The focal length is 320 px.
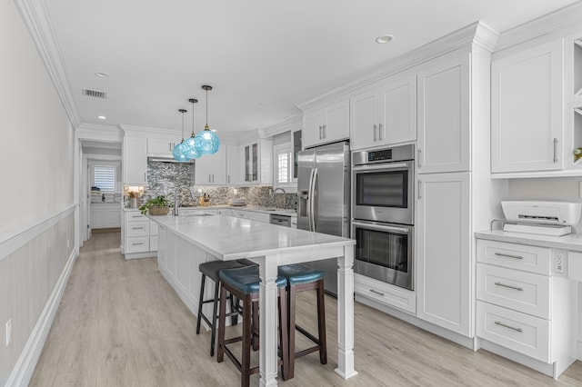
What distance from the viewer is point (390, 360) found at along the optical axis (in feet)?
7.70

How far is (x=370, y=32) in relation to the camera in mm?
2500

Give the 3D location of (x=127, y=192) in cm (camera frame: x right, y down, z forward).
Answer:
(-322, -3, 641)

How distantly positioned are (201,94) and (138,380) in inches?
122

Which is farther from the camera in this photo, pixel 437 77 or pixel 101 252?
pixel 101 252

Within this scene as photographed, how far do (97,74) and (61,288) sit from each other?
2.43 meters

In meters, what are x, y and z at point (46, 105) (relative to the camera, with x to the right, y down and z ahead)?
(-2.24, -0.81, 2.98)

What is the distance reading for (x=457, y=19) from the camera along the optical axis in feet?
7.63

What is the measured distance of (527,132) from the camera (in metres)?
2.40

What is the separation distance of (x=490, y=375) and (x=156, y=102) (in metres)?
4.52

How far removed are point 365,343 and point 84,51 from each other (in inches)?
135

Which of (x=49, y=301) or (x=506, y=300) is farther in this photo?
(x=49, y=301)

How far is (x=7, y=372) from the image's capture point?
1759 mm

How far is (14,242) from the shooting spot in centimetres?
184

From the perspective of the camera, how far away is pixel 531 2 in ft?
6.88

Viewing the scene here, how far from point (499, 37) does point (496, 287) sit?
6.29 feet

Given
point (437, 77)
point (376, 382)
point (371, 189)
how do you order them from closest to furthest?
point (376, 382) → point (437, 77) → point (371, 189)

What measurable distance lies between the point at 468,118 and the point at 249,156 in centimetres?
480

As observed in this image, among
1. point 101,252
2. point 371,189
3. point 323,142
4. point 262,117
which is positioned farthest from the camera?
point 101,252

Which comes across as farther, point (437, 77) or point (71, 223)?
point (71, 223)

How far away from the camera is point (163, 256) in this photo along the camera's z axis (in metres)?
4.67

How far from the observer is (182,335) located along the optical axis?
2.76m

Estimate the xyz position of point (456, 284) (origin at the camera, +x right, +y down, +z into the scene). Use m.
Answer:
(1.31, 0.72, 2.57)
